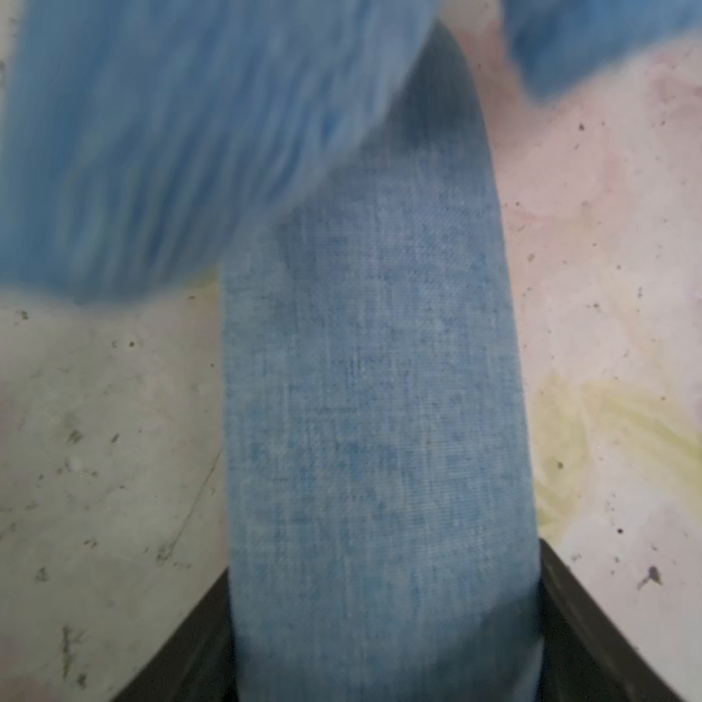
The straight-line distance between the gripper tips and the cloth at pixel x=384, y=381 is 5 centimetres.
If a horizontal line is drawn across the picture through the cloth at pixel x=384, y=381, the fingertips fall below it.
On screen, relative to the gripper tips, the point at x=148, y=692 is lower.
